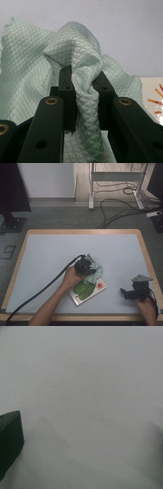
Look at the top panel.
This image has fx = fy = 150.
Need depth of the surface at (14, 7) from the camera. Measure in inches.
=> 6.1
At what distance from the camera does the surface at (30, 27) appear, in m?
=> 0.108
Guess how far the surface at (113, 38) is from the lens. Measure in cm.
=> 15.8
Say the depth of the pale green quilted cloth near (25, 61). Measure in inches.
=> 4.2
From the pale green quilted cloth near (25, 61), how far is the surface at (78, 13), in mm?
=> 92
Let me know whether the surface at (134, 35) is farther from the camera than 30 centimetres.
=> No
